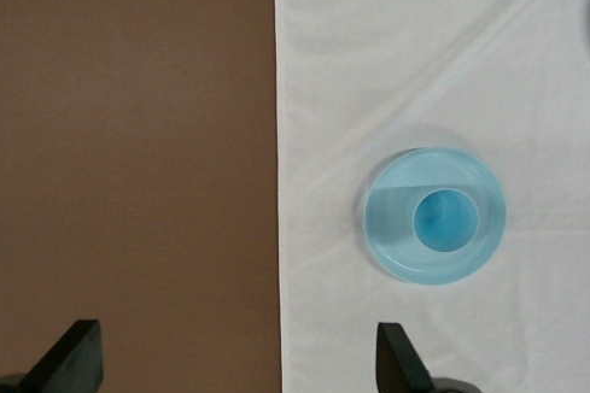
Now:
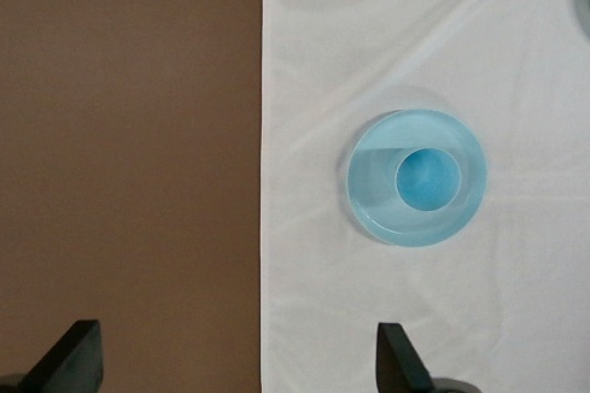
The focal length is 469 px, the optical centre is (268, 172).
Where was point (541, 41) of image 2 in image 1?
[556, 76]
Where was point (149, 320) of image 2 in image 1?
[170, 360]
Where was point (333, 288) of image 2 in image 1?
[354, 327]
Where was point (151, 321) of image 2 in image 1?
[173, 361]
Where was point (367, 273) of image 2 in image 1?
[387, 310]
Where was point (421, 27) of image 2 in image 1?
[434, 66]
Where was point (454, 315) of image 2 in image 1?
[477, 352]
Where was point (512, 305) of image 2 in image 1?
[537, 342]
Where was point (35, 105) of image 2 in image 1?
[58, 152]
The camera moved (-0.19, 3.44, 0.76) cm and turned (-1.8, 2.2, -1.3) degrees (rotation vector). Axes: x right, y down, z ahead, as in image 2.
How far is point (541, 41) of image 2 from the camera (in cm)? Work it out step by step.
Match in image 1: (556, 76)
Lens distortion: small
Corrected for the turn = (556, 76) rotated by (1.8, -2.2, 1.3) degrees = (536, 69)
Parallax in y = 69 − 41 = 28 px
Pixels from centre = 69 − 172 = -103 px
Depth = (focal length × move down − pixels from centre × move ahead) / parallax = (469 × 3.44 − (-103) × 0.76) / 28 = (1613.36 − (-78.28)) / 28 = 1691.64 / 28 = 60.4 cm
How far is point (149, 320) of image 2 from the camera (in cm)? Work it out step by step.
Match in image 1: (170, 360)
Lens distortion: small
Corrected for the turn = (170, 360) rotated by (1.8, -2.2, 1.3) degrees = (148, 342)
Parallax in y = 342 − 320 = 22 px
Pixels from centre = 342 − 172 = 170 px
Depth = (focal length × move down − pixels from centre × move ahead) / parallax = (469 × 3.44 − 170 × 0.76) / 22 = (1613.36 − 129.2) / 22 = 1484.16 / 22 = 67.5 cm
